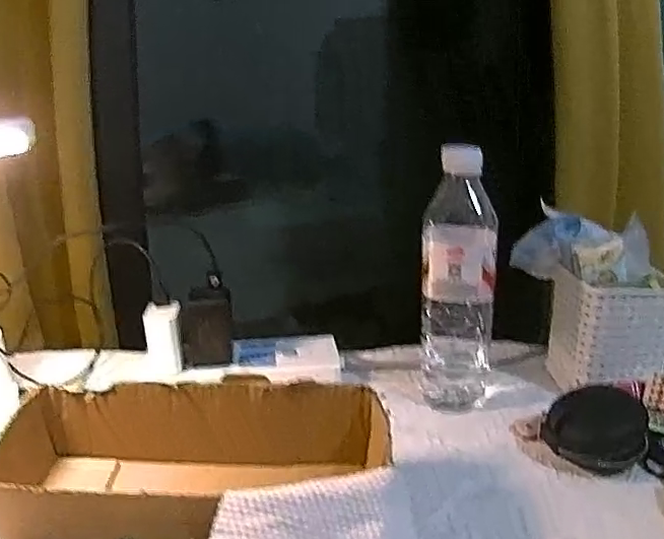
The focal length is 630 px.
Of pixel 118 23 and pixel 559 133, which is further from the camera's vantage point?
pixel 559 133

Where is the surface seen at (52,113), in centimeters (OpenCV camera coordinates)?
(-32.8, -19.8, 68.1)

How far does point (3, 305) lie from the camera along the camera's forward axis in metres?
0.684

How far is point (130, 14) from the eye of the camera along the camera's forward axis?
840 millimetres

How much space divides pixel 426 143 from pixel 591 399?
0.717 m

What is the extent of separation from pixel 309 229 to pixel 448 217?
58.9 centimetres

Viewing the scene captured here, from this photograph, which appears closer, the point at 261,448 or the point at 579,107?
the point at 261,448

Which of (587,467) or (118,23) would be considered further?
(118,23)

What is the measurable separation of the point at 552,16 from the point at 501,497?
0.857 meters

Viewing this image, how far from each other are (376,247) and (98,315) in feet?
1.723

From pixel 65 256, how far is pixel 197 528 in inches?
21.12

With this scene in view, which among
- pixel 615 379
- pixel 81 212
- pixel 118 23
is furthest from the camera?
pixel 118 23

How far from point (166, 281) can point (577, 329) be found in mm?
677

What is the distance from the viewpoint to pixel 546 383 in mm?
581

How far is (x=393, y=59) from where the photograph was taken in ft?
3.424

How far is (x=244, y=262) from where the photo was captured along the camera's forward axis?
1042mm

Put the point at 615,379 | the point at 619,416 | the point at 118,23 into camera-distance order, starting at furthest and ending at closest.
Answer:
the point at 118,23 → the point at 615,379 → the point at 619,416

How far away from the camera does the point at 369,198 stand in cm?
109.4

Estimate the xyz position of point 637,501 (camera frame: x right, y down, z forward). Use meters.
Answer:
(0.227, 0.162, 0.398)

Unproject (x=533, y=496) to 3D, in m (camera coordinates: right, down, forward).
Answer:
(0.147, 0.159, 0.413)

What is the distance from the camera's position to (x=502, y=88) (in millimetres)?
1121

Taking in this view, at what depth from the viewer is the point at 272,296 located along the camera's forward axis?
1.081 metres

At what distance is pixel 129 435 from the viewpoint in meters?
0.449
